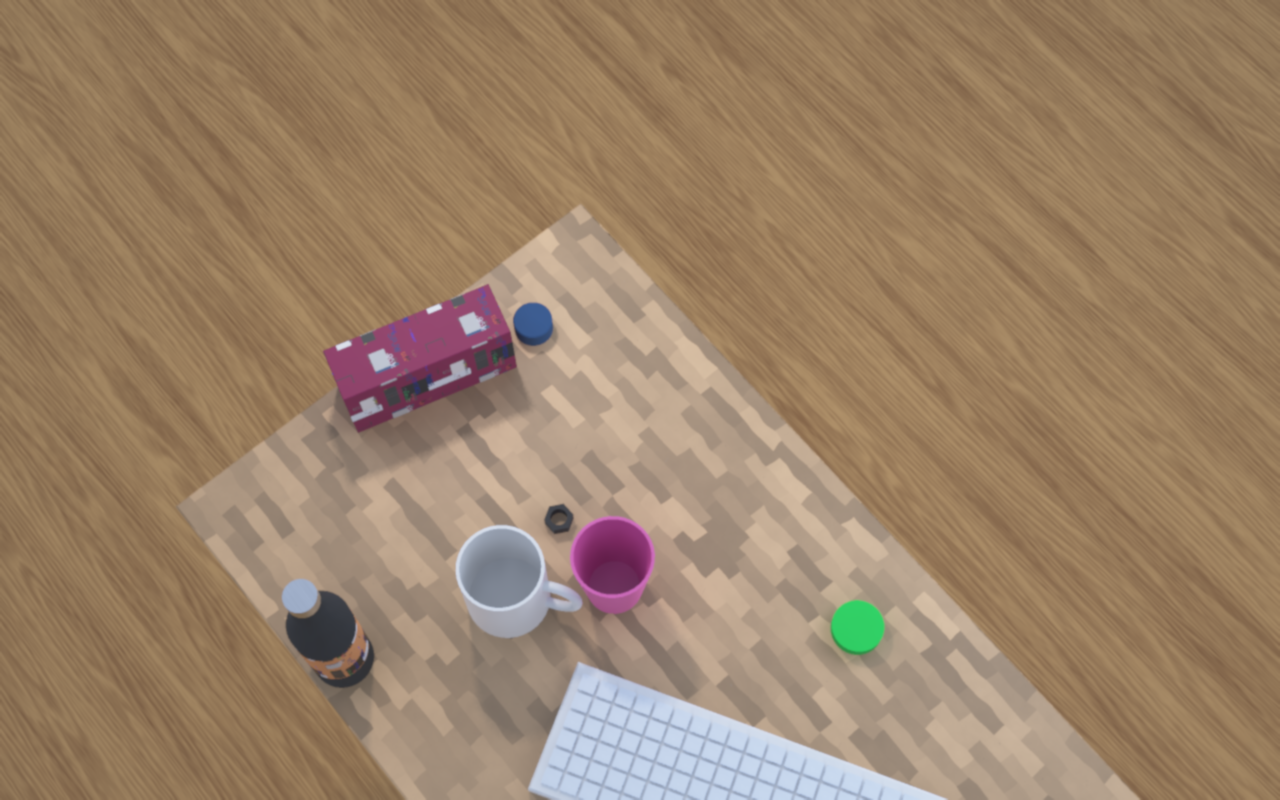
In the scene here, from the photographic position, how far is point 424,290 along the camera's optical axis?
101.89 inches

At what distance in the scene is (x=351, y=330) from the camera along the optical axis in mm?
2565

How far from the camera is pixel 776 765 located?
1.648 metres

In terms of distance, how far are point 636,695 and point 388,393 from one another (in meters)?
0.385

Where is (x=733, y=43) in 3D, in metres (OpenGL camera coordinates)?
(0.147, 0.560, -2.742)

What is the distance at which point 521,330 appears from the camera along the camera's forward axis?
70.98 inches

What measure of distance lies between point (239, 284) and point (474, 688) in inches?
43.25

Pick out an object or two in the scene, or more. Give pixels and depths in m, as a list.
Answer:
- cylinder [533, 324]: 1.805 m
- nut [554, 511]: 1.746 m

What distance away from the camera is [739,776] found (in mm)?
1642

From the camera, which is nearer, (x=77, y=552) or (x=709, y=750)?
(x=709, y=750)

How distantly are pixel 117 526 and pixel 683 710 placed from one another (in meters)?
1.114

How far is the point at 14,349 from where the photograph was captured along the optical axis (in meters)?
2.556

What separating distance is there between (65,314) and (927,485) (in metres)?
1.284

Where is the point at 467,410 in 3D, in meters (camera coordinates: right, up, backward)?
(-0.177, -0.011, -1.795)

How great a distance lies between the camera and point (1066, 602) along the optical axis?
2411 mm

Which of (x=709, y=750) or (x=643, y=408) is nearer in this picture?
(x=709, y=750)

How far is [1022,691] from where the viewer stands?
168.7cm

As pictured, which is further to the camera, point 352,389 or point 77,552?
point 77,552
